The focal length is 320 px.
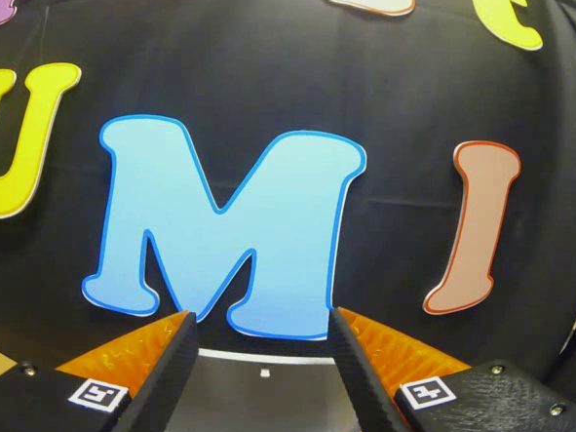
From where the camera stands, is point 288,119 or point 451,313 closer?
point 288,119

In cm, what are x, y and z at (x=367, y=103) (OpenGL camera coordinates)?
(10.6, 16.1, -36.8)

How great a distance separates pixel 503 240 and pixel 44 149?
720 mm

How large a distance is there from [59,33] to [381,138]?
22.46 inches

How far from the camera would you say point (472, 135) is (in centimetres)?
37.8

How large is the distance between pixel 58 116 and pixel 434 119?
544 mm

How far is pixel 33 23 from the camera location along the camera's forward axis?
33.0 centimetres

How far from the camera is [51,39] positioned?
337 millimetres

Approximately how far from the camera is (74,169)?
0.352 m

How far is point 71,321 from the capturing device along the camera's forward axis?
1.233 ft

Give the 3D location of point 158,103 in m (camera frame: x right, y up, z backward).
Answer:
(-0.169, 0.163, -0.355)

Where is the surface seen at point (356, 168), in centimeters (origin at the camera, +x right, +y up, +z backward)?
(8.2, 6.3, -36.2)

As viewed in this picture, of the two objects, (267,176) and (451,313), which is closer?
(267,176)

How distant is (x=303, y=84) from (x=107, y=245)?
34.7 centimetres

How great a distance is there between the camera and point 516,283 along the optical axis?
0.433 meters

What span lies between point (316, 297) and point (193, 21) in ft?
1.519

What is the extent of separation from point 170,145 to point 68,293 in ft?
0.976

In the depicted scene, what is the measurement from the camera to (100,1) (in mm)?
343

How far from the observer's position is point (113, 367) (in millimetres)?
90

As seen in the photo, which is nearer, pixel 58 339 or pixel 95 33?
pixel 95 33

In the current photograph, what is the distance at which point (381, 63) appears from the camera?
368mm
